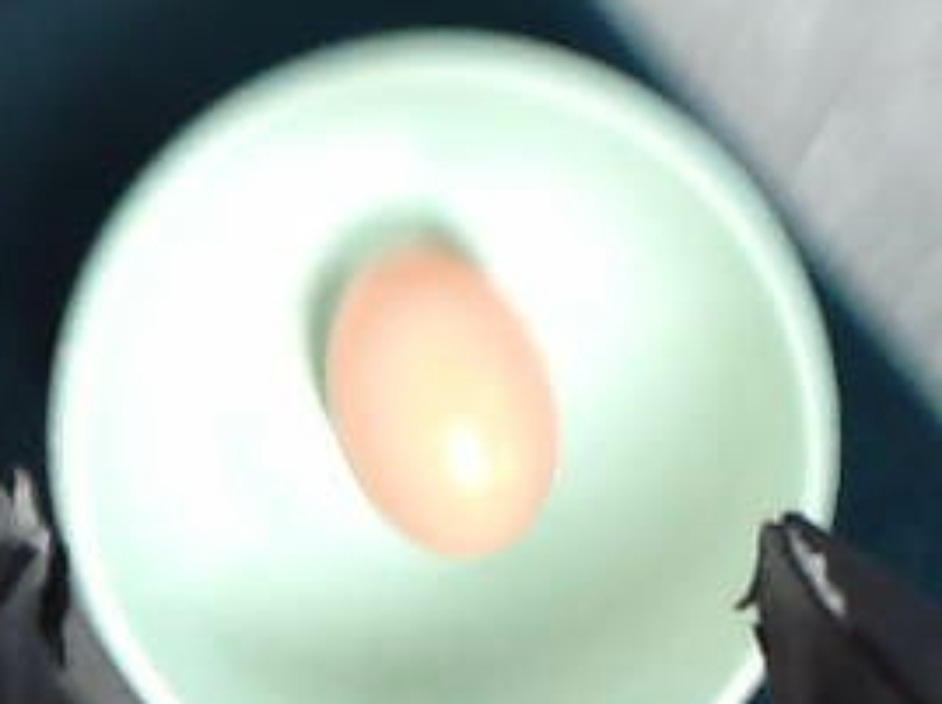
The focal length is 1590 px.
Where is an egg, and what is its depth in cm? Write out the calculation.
Pixel: (439, 397)
Edges: (397, 249), (483, 553)
Size in the image = sqrt((483 - 397)**2 + (553 - 249)**2) = 316 px
Physical size ~ 6.2 cm
Distance = focal length * physical size / size in the image = 1590 * 6.2 / 316 = 31.2 cm
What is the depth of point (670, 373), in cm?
31.3
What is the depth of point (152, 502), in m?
0.293
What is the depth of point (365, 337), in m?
0.309
